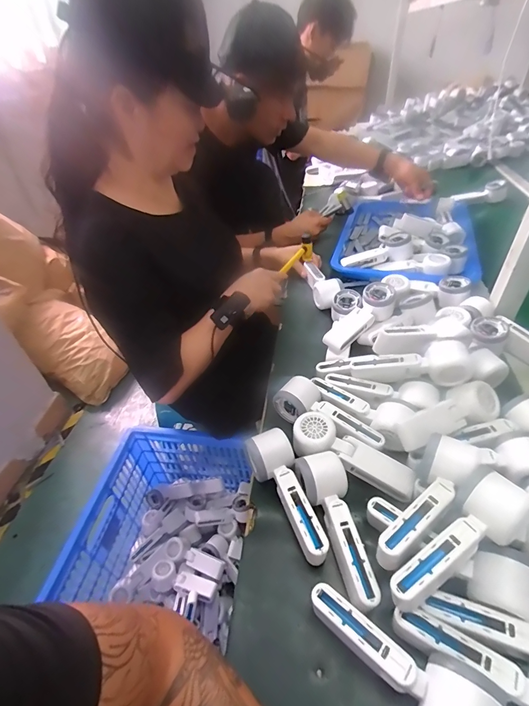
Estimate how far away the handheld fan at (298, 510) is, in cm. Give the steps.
Edge pixels: (262, 432), (314, 566)
Physical size ≈ 17.9 cm
Size in the image = √((314 − 262)² + (566 − 432)²) = 144 px
Focal length ≈ 350 px
Distance = focal length × physical size / size in the image = 350 × 17.9 / 144 = 43.5 cm
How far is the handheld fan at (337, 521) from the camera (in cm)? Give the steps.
Edge pixels: (312, 454), (376, 606)
Physical size ≈ 19.2 cm
Size in the image = √((376 − 312)² + (606 − 454)²) = 165 px
Distance = focal length × physical size / size in the image = 350 × 19.2 / 165 = 40.7 cm
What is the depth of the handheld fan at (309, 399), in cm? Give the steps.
Edge pixels: (289, 379), (379, 450)
Physical size ≈ 16.8 cm
Size in the image = √((379 − 289)² + (450 − 379)²) = 115 px
Distance = focal length × physical size / size in the image = 350 × 16.8 / 115 = 51.1 cm
